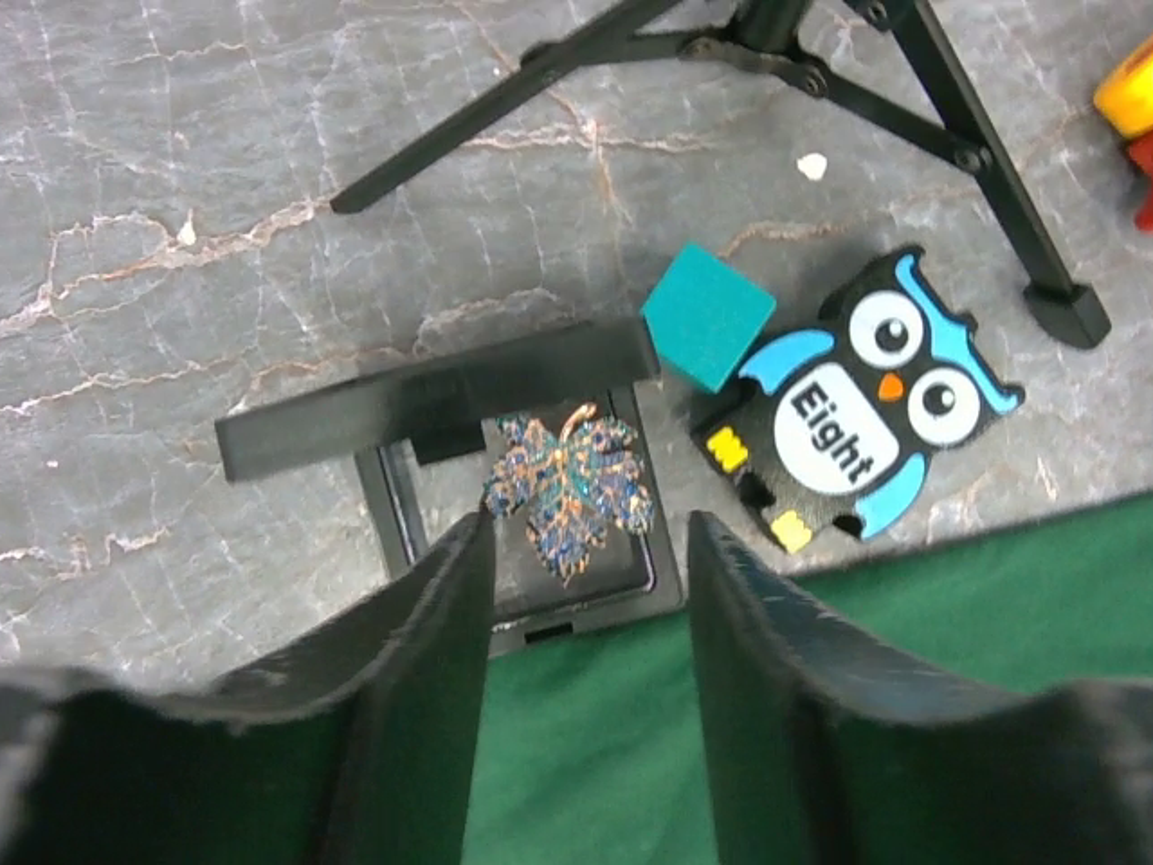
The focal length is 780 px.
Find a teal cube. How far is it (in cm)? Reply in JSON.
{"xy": [708, 310], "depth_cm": 17.3}
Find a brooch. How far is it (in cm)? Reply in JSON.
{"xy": [564, 476], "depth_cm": 19.3}
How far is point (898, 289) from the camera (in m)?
0.18
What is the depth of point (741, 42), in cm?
17.6
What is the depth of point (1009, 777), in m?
0.04
